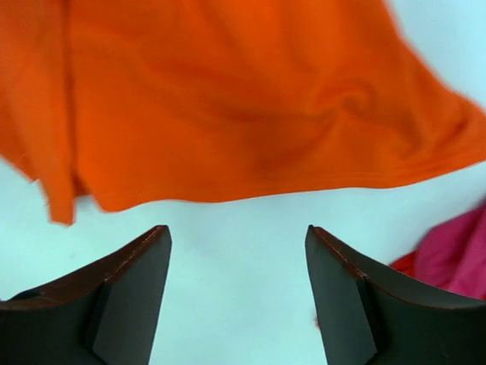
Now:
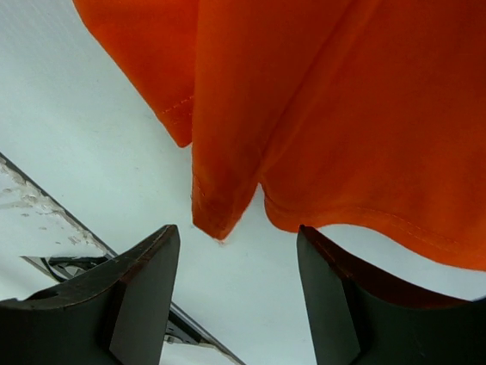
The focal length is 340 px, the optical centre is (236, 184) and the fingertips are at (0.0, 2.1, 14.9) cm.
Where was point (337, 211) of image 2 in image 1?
[149, 188]
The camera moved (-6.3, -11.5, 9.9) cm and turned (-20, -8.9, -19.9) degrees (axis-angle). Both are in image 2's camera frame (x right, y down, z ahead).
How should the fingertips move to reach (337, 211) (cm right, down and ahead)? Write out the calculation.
In image 1: (149, 188)
Lens distortion: small
Without the rotation = (149, 188) rotated by (20, 8.9, 19.9) degrees = (224, 46)
Disparity in y = 46 - 211 = -165 px
Pixels from centre = 46 - 184 = -138 px
Depth = (focal length * move down - pixels from centre * move ahead) / disparity = (340 * (-11.5) - (-138) * 9.9) / (-165) = (-3910 - (-1366.2)) / (-165) = -2543.8 / (-165) = 15.4 cm
Right of the camera = (x - centre x) * depth / focal length = (337 - 236) * 15.4 / 340 = 4.6 cm
Down from the camera = (y - centre y) * depth / focal length = (211 - 184) * 15.4 / 340 = 1.2 cm
From the fingertips = (right, down, depth) - fingertips = (4.6, 1.2, 15.4) - (0.0, 2.1, 14.9) = (4.6, -0.9, 0.5) cm
Between the fingers? maybe
